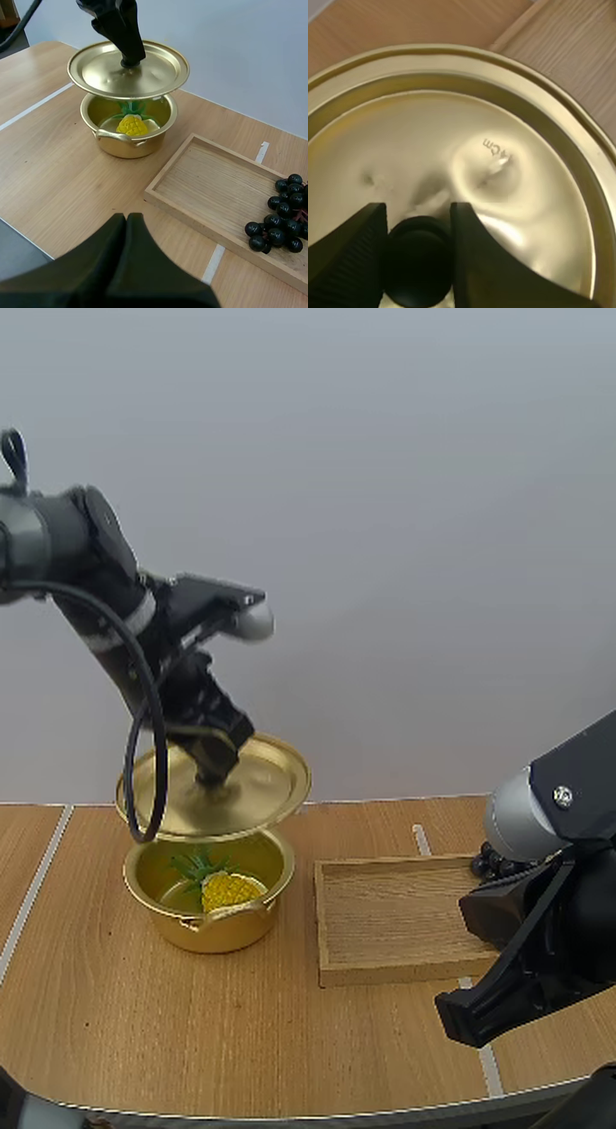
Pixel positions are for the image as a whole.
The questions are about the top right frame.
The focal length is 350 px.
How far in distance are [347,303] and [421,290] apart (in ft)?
0.101

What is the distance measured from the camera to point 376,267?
11.1 cm

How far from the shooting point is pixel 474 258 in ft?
0.263

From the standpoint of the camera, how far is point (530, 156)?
0.147m

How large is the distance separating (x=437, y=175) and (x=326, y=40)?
0.234 m

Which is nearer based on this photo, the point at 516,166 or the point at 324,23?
the point at 516,166

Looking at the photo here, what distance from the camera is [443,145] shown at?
14.9cm

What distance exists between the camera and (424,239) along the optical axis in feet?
0.389

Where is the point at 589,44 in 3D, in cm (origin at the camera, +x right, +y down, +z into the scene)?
(11.6, -10.0, 31.3)

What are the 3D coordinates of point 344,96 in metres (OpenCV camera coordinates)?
(-0.049, -0.024, 0.143)

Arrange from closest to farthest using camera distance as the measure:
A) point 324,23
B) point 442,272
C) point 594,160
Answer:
point 442,272 → point 594,160 → point 324,23

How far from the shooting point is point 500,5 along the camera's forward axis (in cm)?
32.6

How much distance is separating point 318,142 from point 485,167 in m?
0.071

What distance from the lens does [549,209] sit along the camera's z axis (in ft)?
0.476

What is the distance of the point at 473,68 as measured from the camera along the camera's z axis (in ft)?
0.466

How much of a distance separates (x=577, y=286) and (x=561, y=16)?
0.836 feet

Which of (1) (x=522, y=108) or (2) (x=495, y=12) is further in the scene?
(2) (x=495, y=12)
